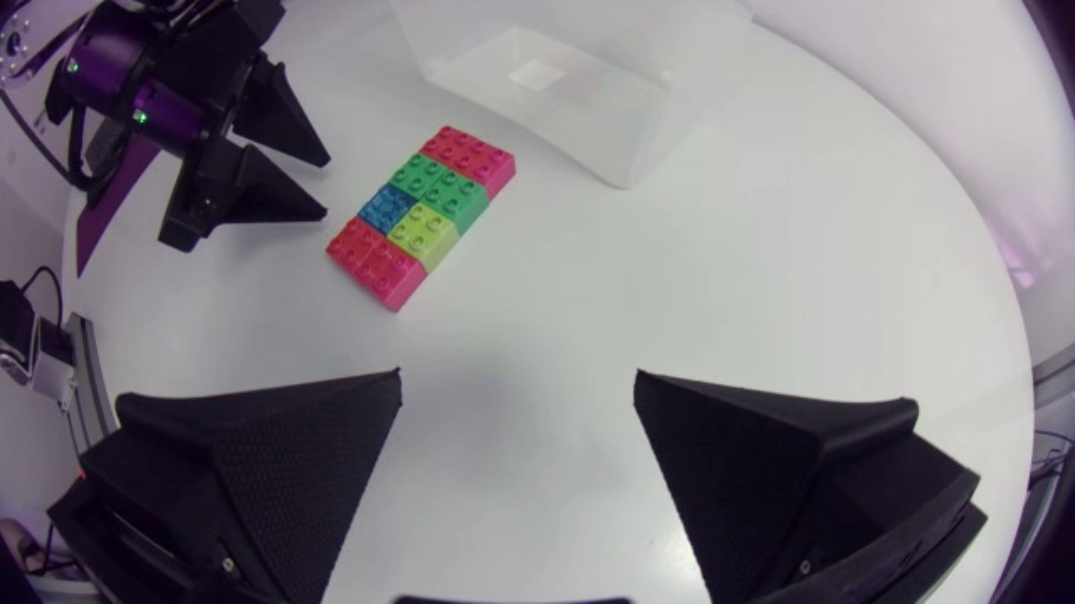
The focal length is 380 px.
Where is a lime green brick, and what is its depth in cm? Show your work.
Pixel: (424, 234)
Endpoints: (408, 253), (442, 216)
Apparent size = √((442 - 408)² + (253 - 216)²) = 50 px
True size ≈ 3.1 cm
Distance = focal length × true size / apparent size = 380 × 3.1 / 50 = 23.6 cm
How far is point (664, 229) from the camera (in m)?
0.238
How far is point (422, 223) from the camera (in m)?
0.228
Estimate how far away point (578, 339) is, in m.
0.211
